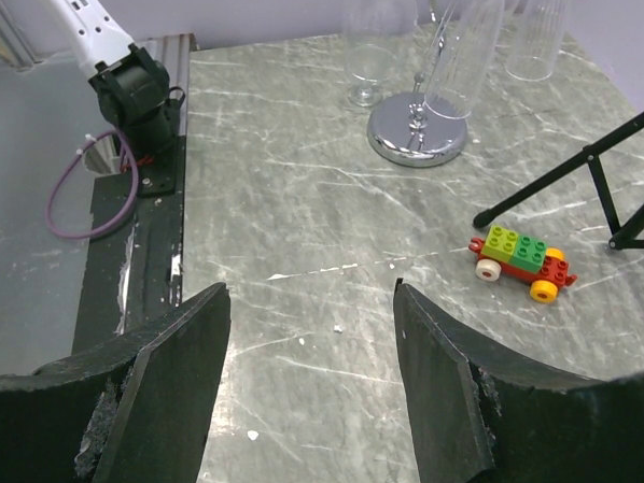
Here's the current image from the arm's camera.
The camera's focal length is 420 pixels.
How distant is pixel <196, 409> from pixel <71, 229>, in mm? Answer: 539 mm
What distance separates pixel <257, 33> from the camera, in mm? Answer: 818 mm
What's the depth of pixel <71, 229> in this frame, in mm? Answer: 558 mm
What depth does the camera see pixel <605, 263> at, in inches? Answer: 20.0 in
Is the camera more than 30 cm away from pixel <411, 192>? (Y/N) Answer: Y
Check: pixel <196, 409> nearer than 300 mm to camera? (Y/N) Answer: Y
